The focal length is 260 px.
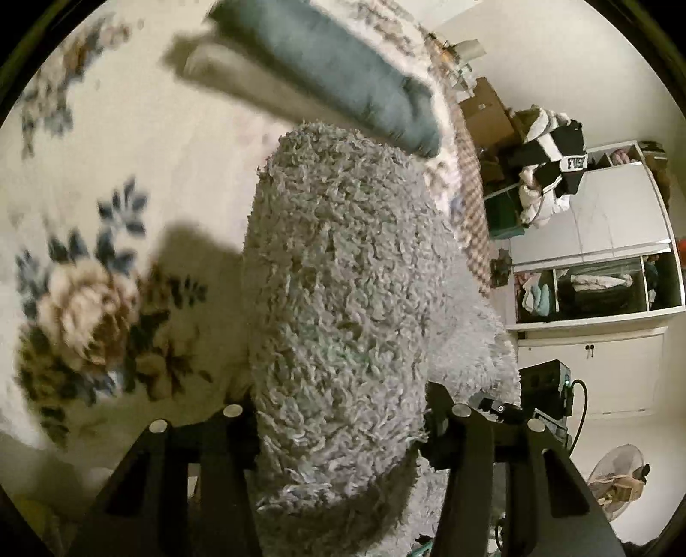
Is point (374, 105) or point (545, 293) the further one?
point (545, 293)

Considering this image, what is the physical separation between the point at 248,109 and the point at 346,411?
0.270m

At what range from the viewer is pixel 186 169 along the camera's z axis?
0.570 ft

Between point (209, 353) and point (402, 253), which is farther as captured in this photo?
point (209, 353)

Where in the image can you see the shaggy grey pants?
(339, 274)

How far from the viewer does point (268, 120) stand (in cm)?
21.8

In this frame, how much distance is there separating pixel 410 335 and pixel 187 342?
0.178m

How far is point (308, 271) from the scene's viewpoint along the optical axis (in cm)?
7.8

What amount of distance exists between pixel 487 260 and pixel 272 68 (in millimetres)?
543

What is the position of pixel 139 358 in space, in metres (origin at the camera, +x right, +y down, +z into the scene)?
(-0.157, 0.053, 0.152)

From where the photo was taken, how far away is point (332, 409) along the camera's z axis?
0.068 metres

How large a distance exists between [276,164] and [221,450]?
0.319 feet

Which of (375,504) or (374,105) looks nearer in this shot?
(375,504)

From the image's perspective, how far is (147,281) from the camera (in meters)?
0.161

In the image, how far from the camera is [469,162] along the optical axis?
53.9cm

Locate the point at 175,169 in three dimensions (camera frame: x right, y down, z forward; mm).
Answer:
(-139, -99, 168)

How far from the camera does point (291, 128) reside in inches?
9.20

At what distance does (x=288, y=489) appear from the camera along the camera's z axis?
61 mm

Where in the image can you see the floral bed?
(86, 180)
